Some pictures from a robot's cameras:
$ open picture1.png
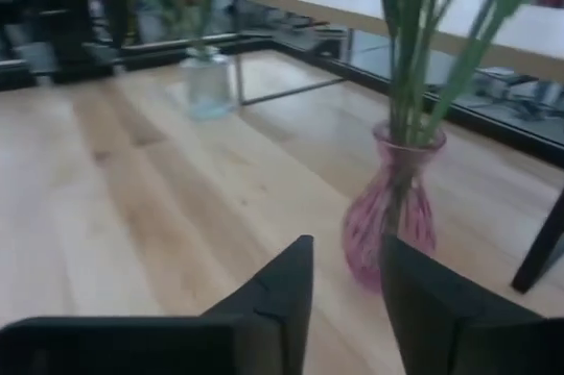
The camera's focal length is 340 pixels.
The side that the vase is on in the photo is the right.
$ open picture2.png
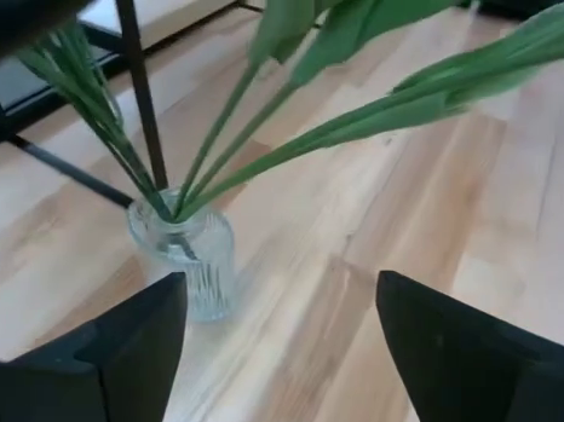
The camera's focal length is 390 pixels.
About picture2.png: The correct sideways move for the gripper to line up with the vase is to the left.
